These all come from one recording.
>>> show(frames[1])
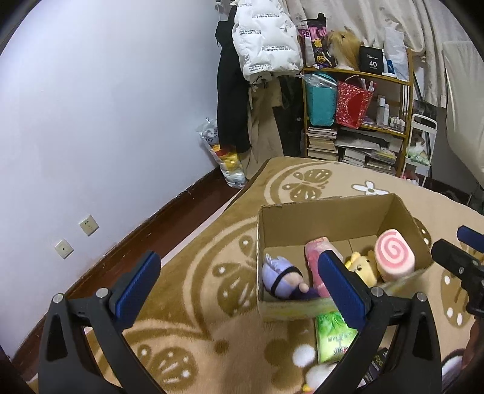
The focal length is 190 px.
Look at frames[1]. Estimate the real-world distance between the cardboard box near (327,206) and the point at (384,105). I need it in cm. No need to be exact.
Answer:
105 cm.
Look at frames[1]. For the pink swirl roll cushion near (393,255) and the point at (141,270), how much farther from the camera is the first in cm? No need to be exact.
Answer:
10 cm.
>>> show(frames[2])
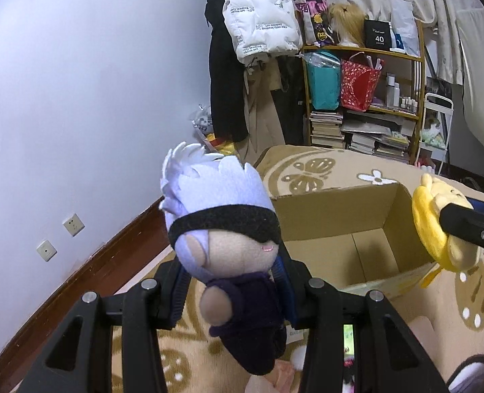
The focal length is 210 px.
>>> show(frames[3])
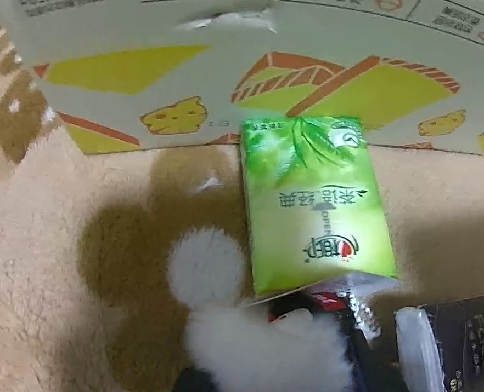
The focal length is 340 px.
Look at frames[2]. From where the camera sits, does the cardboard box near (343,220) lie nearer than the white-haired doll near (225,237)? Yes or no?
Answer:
No.
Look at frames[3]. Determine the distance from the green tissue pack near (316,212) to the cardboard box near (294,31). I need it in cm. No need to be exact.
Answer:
6 cm.
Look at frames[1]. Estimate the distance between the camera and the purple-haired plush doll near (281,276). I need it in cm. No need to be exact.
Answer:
22 cm.
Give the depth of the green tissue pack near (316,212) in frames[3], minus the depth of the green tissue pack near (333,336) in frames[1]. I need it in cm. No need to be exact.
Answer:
-5 cm.
